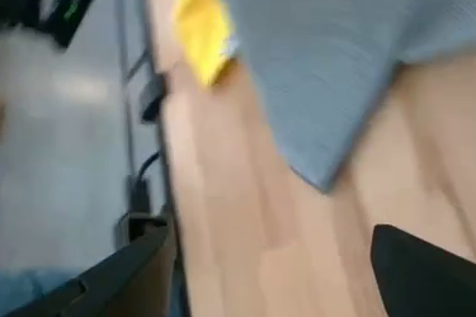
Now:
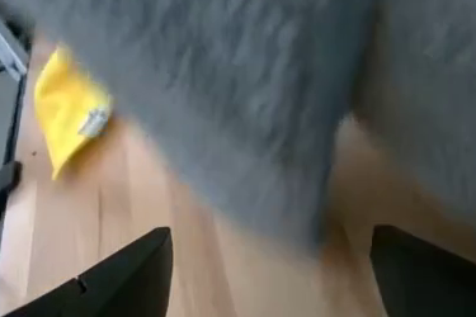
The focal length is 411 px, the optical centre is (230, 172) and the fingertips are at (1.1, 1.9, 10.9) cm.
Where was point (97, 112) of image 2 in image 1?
[231, 37]
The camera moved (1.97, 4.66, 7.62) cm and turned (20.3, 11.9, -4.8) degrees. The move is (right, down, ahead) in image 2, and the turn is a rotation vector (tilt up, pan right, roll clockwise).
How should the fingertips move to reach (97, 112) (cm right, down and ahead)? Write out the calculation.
Same point in image 1: (231, 37)
Lens distortion: small
Without the rotation = (231, 37) rotated by (-20.3, -11.9, 4.8) degrees = (151, 183)
Disparity in y = 183 - 112 = 71 px
Pixels from centre = 183 - 172 = 11 px
Depth = (focal length * move down - pixels from centre * move ahead) / disparity = (411 * 4.66 - 11 * 7.62) / 71 = (1915.26 - 83.82) / 71 = 1831.44 / 71 = 25.8 cm
Right of the camera = (x - centre x) * depth / focal length = (97 - 230) * 25.8 / 411 = -8.3 cm
Down from the camera = (y - centre y) * depth / focal length = (112 - 172) * 25.8 / 411 = -3.8 cm
Offset = (right, down, depth) - fingertips = (-8.3, -3.8, 25.8) - (1.1, 1.9, 10.9) = (-9.4, -5.7, 14.9) cm
Is that point where the fingertips would close? no
